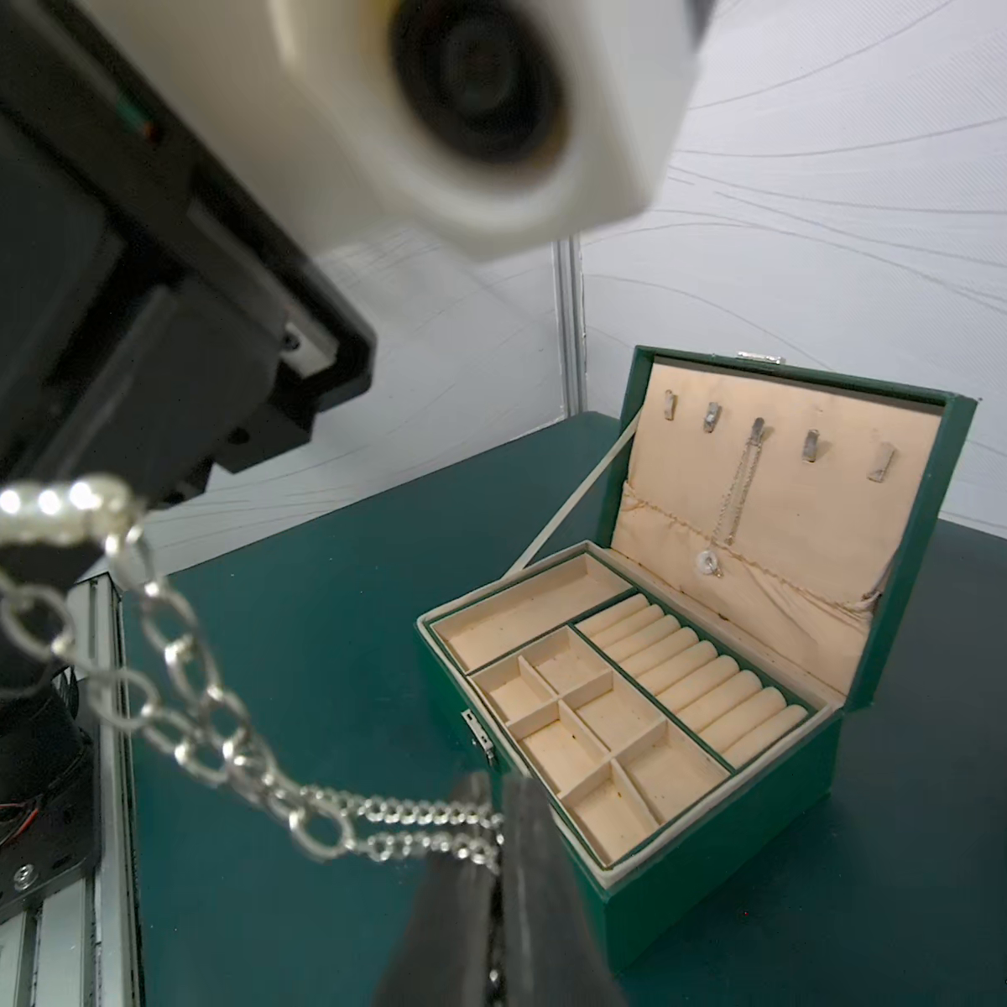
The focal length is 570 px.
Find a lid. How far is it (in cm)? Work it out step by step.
Location: (782, 526)
Opposite edges: (624, 456), (922, 557)
Size in the image = √((922 − 624)² + (557 − 456)²) = 315 px
Physical size ≈ 21.1 cm
Distance from the camera = focal length × physical size / size in the image = 570 × 21.1 / 315 = 38.2 cm
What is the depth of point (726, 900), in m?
0.298
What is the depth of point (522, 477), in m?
0.789
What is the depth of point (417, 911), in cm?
6.9
